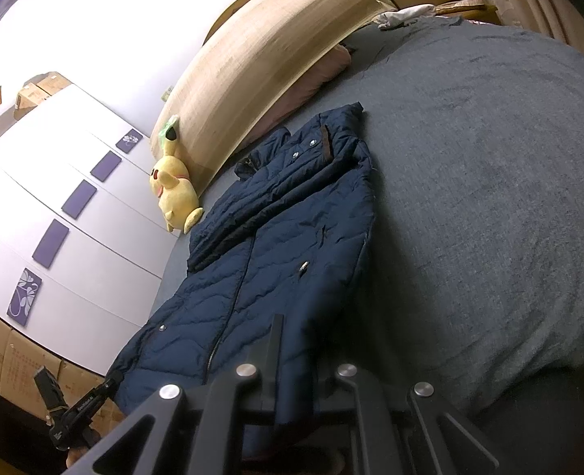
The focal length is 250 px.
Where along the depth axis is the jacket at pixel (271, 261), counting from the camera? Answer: 326 millimeters
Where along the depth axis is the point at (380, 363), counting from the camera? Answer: 182 millimeters
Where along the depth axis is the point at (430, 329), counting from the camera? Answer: 173 millimeters
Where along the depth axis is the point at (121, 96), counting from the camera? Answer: 1508 millimeters
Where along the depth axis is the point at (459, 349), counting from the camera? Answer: 145 millimeters
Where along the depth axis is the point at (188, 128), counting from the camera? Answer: 851 millimeters
